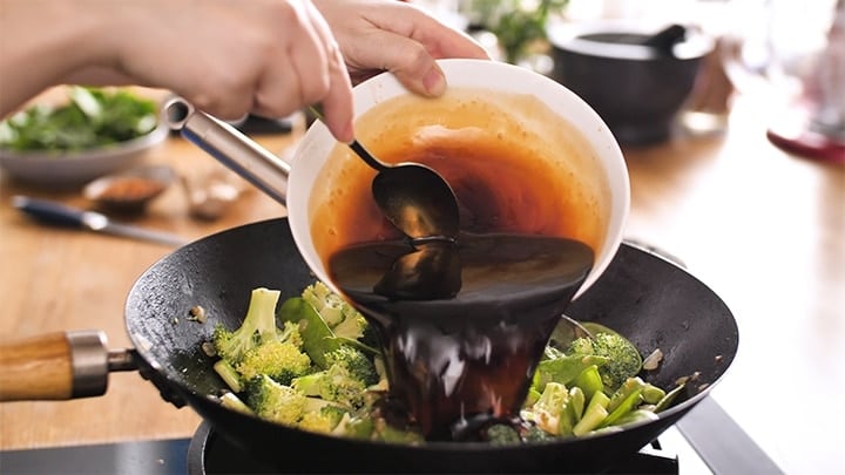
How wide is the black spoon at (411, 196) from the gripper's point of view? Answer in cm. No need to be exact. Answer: 4 centimeters.
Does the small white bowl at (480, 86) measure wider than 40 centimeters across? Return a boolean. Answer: False
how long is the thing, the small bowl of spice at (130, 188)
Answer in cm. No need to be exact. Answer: 7 centimeters.
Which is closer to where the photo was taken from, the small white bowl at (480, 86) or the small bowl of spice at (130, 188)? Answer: The small white bowl.
